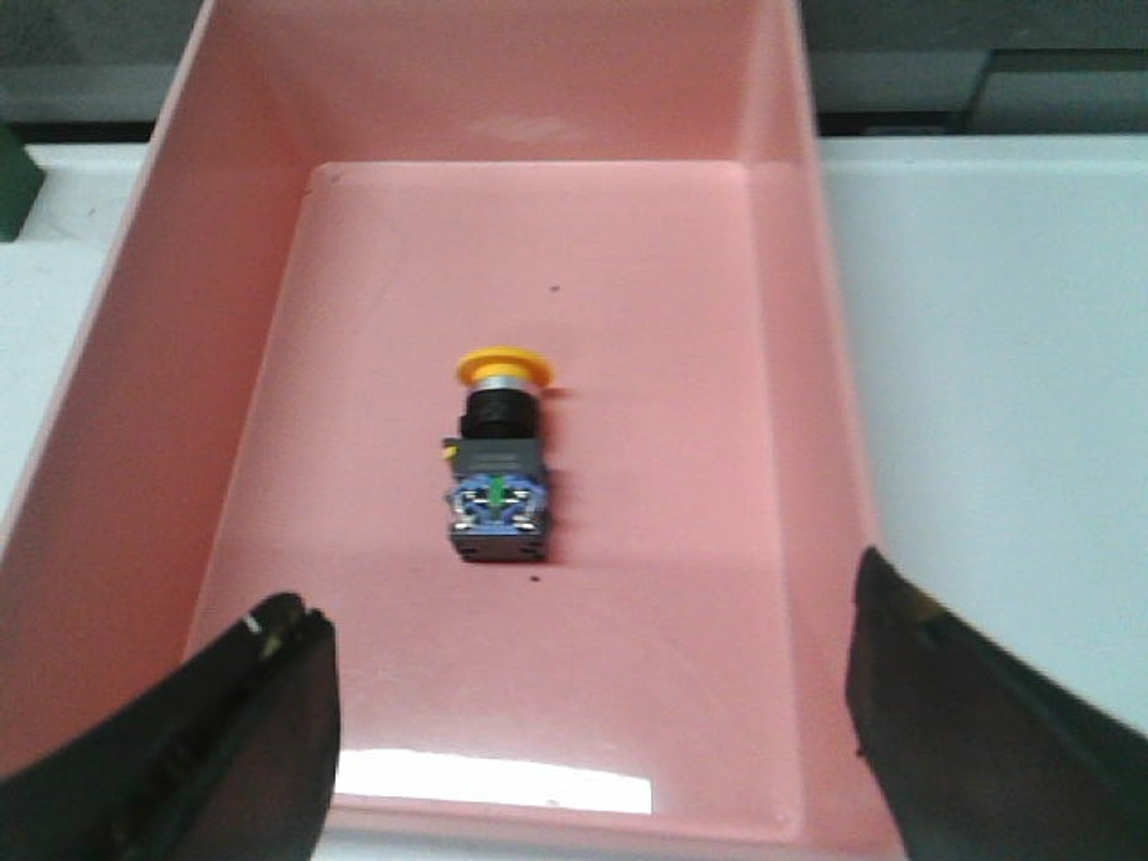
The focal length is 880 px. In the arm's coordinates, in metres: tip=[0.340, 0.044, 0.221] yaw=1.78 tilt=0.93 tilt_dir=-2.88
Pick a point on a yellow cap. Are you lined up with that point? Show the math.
Yellow cap: pixel (521, 363)
Going straight down, the gripper lands at: (635, 845)
Gap right in the image ≈ -0.035 m
Gap up in the image ≈ 0.167 m
Image right, in the arm's axes = (cos(yaw), sin(yaw)) = (cos(1.78), sin(1.78)) = (-0.208, 0.978)
Image up, in the arm's axes = (-sin(yaw), cos(yaw)) = (-0.978, -0.208)
Move = gap right × image right + gap up × image up = -0.035 × (-0.208, 0.978) + 0.167 × (-0.978, -0.208) = (-0.156, -0.069) m
New position = tip + move = (0.340, 0.044) + (-0.156, -0.069) = (0.184, -0.025) m
Distance to move = √((-0.156)² + (-0.069)²) = 0.171 m
Lined up (within 0.02 m)? 0.171 ≥ 0.02, so no
